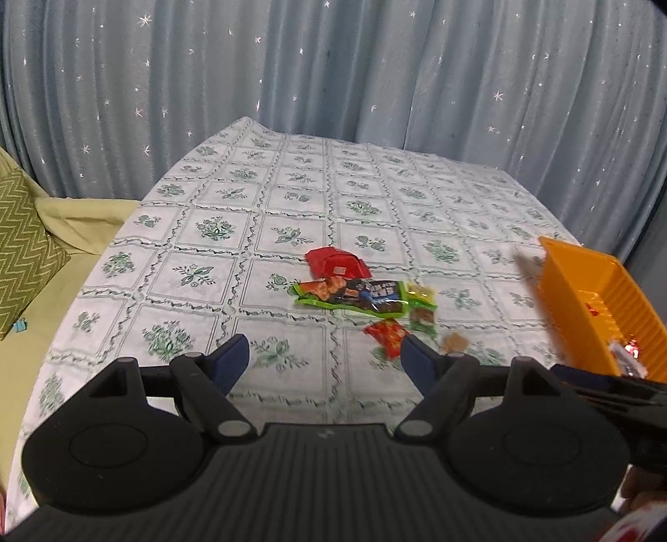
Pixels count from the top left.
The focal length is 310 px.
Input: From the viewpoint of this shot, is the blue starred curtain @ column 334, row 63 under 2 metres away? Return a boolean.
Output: True
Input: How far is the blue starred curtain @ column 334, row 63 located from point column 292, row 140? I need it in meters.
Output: That's roughly 0.249 metres.
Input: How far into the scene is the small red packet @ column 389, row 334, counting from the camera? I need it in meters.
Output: I'd estimate 0.274 metres.
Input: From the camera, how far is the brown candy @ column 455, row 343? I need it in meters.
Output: About 0.283 metres.
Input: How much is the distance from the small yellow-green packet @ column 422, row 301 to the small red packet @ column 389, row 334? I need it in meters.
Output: Roughly 0.062 metres in a straight line.
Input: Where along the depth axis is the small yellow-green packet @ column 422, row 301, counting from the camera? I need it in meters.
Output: The depth is 0.312 metres.
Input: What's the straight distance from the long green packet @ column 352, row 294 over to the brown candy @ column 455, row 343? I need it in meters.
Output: roughly 0.114 metres
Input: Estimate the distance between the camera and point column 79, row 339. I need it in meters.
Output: That's 0.222 metres.
